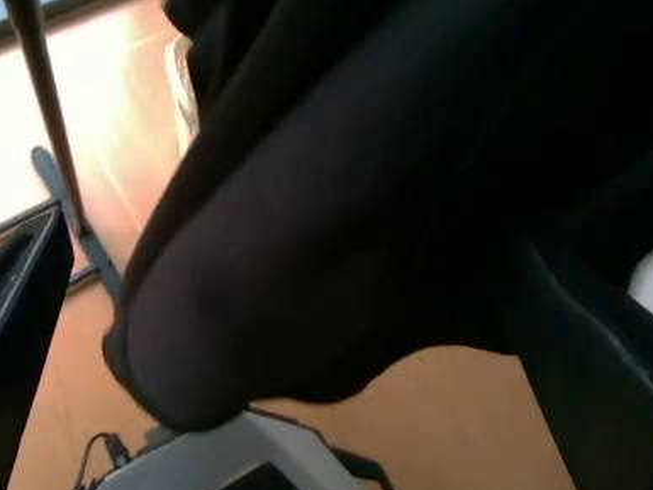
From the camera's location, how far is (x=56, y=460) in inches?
40.57

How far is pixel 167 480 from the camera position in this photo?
821mm

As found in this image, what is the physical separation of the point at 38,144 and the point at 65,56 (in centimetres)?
23.9

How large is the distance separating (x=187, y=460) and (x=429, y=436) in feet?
2.038

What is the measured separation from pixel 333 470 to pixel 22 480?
1.979 feet

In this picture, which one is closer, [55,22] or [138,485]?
[138,485]

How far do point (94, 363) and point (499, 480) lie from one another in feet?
3.055

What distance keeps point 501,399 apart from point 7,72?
1366 mm

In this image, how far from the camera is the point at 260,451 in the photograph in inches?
34.90

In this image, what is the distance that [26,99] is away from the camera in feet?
3.849

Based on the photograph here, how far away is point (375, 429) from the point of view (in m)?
1.229

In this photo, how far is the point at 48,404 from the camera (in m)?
1.046

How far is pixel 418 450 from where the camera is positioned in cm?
125.4

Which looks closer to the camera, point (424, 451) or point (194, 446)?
point (194, 446)

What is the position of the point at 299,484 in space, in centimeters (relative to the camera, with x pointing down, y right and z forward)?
(38.6, -4.5, 89.8)

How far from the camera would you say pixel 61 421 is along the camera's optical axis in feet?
3.446

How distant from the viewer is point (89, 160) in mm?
1186

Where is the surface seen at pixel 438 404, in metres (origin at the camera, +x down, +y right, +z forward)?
(0.358, 0.246, 1.299)

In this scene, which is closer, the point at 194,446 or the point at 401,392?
the point at 194,446

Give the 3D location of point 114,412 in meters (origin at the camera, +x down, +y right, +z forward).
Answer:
(0.345, -0.432, 1.085)

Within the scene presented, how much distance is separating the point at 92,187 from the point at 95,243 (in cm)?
13.4
